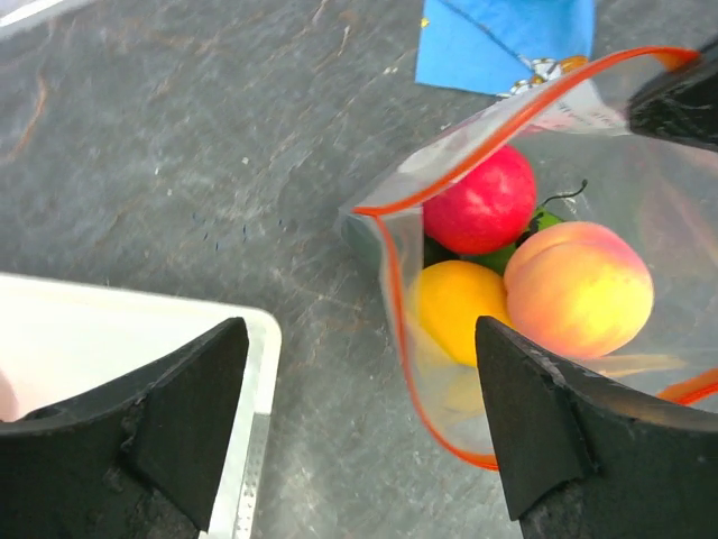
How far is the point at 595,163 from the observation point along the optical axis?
412 mm

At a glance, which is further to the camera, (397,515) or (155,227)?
(155,227)

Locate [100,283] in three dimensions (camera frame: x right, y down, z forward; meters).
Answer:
(-0.225, 0.012, 0.368)

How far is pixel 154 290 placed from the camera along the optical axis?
37.0cm

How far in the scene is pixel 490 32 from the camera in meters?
0.430

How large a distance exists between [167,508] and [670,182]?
1.576 feet

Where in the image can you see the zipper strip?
(408, 375)

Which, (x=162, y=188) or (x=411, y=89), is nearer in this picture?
(x=162, y=188)

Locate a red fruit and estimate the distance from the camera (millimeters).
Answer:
(481,202), 272 millimeters

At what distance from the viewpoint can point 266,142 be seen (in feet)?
1.317

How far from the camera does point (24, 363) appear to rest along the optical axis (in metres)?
0.353

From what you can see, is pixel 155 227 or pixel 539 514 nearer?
pixel 539 514

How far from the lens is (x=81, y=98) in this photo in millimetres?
402

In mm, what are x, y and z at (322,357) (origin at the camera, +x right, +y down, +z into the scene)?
(-36, 74, 365)

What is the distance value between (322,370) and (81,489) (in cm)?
30.6

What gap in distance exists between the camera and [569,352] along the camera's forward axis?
243 mm

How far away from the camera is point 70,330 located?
0.360 m

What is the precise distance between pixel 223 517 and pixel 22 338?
0.236m
